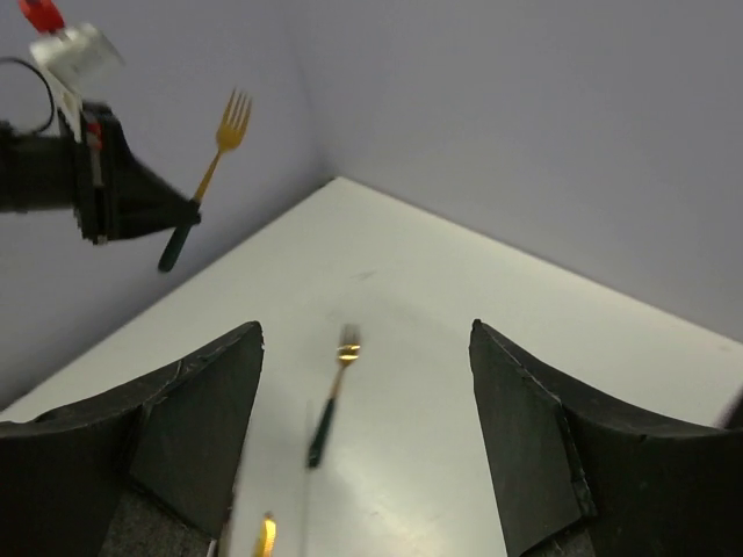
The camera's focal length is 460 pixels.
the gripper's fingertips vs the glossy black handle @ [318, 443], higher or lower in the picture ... Higher.
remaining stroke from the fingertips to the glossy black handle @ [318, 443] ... 4.0 inches.
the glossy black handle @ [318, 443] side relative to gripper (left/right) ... Left.
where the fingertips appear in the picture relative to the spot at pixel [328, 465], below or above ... Above.
